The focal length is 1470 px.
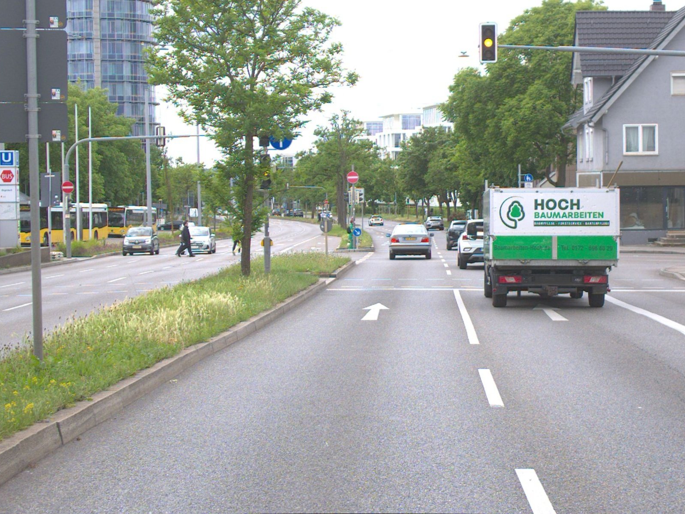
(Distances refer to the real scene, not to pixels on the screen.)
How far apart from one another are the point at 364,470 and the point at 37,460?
2.00m

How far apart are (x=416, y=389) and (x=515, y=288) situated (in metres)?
11.8

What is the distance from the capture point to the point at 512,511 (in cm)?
788

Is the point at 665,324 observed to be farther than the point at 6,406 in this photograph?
Yes

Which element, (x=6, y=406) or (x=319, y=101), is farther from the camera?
(x=319, y=101)

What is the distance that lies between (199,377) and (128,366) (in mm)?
1615

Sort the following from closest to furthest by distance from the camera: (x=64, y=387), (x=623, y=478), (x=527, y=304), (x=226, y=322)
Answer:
(x=623, y=478), (x=64, y=387), (x=226, y=322), (x=527, y=304)

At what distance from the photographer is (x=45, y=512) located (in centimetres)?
777

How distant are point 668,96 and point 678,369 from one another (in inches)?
2265

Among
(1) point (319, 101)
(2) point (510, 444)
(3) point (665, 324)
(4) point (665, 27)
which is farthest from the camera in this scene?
(4) point (665, 27)

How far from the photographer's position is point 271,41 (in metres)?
30.1

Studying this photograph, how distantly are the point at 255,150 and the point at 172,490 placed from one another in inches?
914

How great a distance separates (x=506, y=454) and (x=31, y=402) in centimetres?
328

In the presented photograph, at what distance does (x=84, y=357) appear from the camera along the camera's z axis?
1309 cm

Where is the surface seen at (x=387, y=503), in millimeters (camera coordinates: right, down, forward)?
(250, 1356, 8126)

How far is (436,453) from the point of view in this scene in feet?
32.1

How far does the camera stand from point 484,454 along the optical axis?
31.8ft

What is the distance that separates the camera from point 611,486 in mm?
8653

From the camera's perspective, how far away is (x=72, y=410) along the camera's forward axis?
34.4 feet

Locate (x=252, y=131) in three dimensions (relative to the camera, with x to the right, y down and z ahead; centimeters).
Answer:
(-179, -248, 2924)

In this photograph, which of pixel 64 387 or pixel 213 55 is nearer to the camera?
pixel 64 387

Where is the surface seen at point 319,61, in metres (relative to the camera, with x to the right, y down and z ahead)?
(-0.47, -3.99, 30.04)

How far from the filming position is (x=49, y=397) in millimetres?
10715
